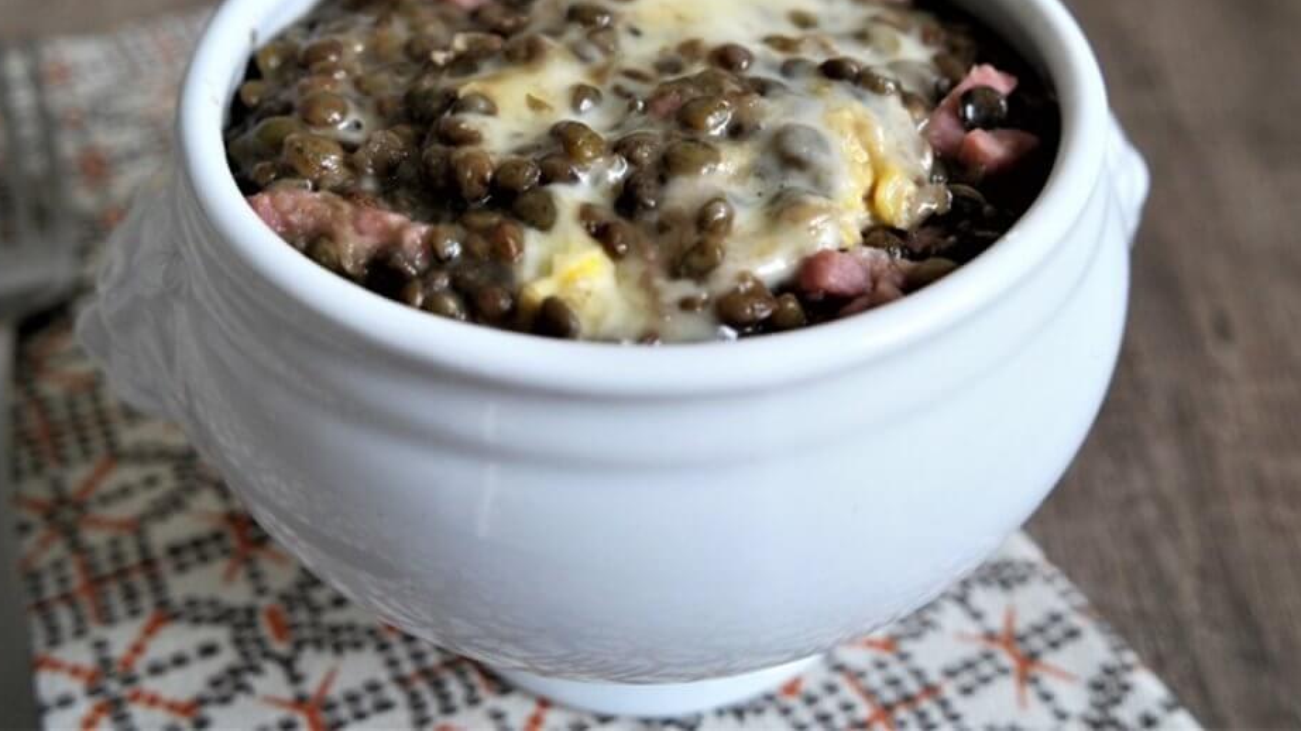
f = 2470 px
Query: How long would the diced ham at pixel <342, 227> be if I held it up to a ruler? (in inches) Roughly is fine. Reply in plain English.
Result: About 1 in.
